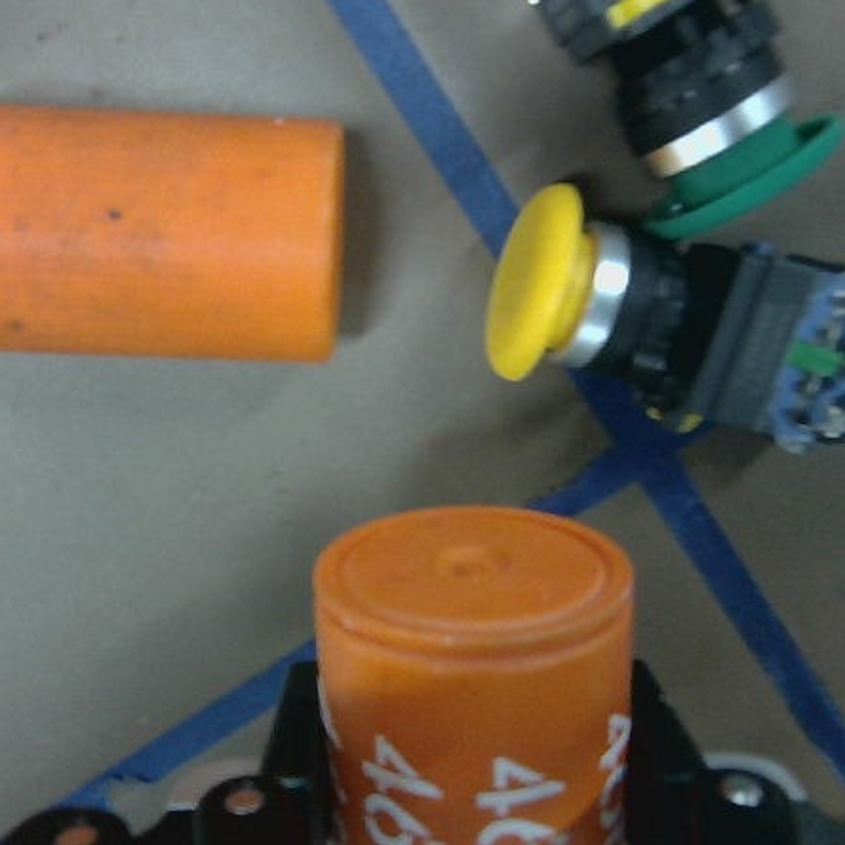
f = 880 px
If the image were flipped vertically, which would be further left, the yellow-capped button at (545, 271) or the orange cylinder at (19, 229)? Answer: The orange cylinder
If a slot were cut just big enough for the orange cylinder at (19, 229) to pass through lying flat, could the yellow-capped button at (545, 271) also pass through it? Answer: Yes
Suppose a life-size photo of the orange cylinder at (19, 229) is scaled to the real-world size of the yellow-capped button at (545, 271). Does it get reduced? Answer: Yes
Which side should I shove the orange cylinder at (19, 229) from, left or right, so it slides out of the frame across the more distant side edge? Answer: Left
